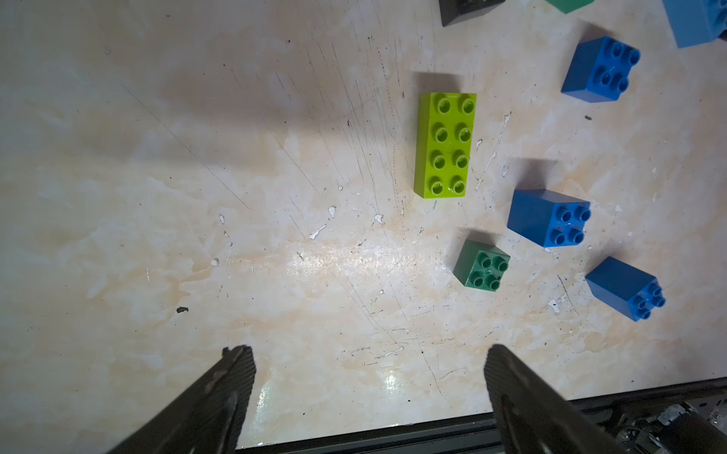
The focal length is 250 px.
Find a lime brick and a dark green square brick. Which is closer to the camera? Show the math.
Lime brick: at (445, 109), depth ≈ 15.8 cm
Dark green square brick: at (481, 267), depth ≈ 20.0 cm
Depths: 15.8 < 20.0
Answer: lime brick
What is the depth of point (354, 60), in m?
0.159
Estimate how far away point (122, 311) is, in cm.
17.7
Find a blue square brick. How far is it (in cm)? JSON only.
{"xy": [549, 216], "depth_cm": 18.0}
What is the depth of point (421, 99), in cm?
16.9
